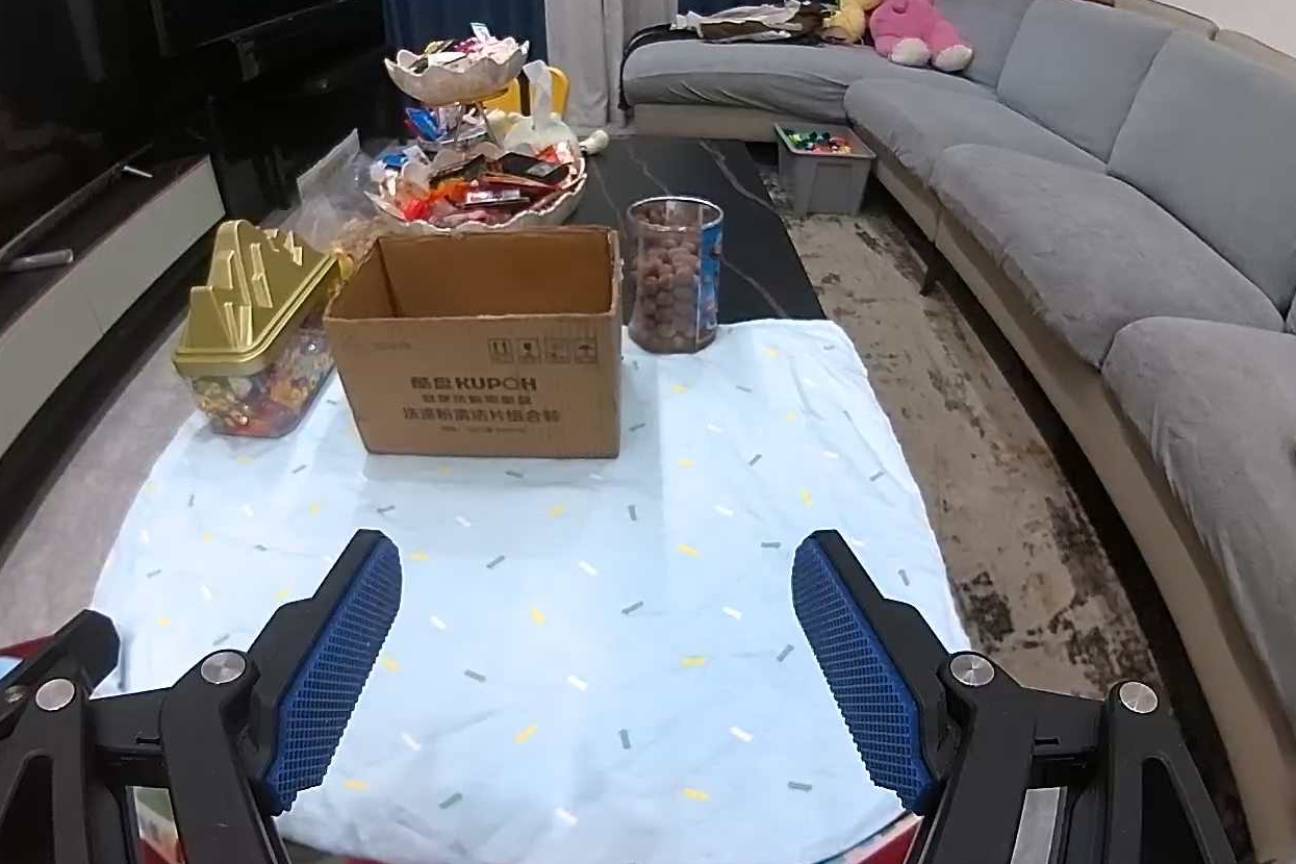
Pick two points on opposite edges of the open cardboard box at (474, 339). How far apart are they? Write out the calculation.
Real span ≈ 20.4 cm
Edge pixels: (474, 235), (474, 457)
Apparent span = 457 - 235 = 222 px
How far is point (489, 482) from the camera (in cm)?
53.1
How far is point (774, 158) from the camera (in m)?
2.074
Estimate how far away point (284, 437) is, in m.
0.582
